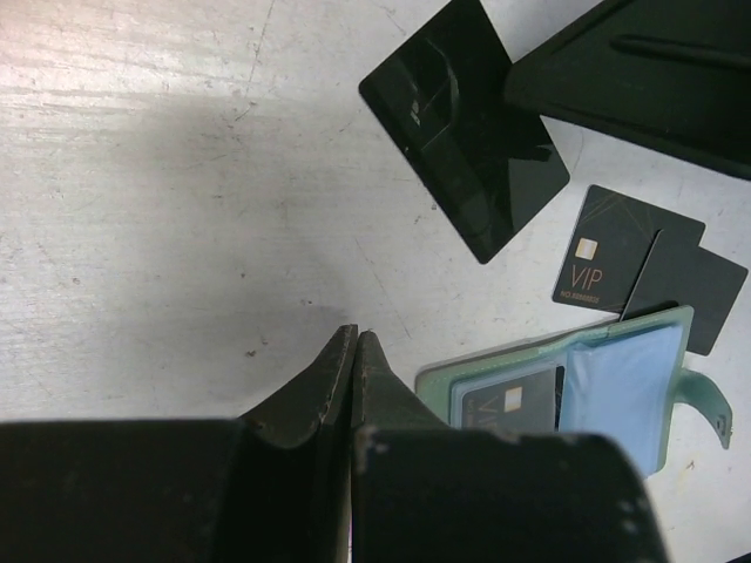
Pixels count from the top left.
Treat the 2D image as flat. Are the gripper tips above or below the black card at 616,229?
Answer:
Below.
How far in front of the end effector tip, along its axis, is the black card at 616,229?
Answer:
2.9 in.
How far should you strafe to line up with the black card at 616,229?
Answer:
Right: 4.5 in.
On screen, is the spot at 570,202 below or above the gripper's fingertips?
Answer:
Above.
